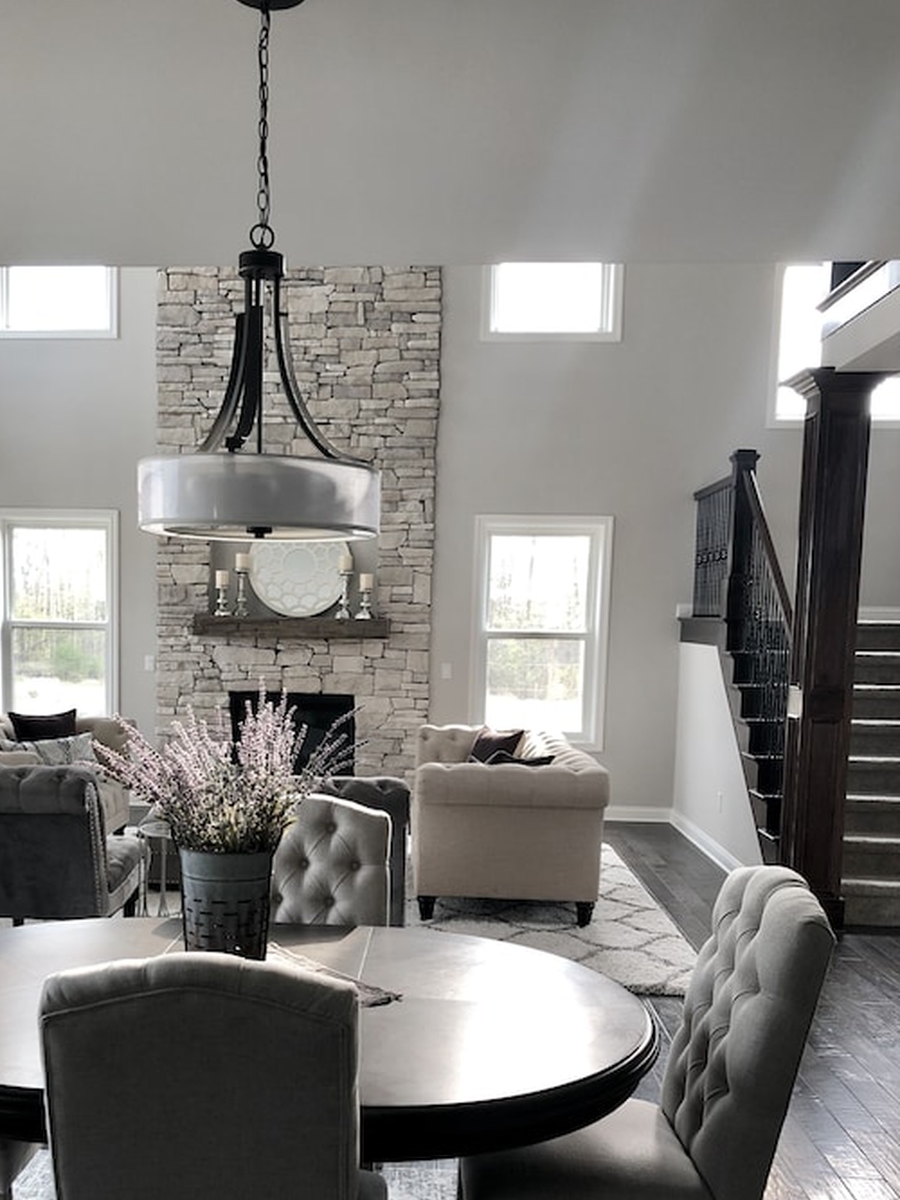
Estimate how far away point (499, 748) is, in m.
7.133
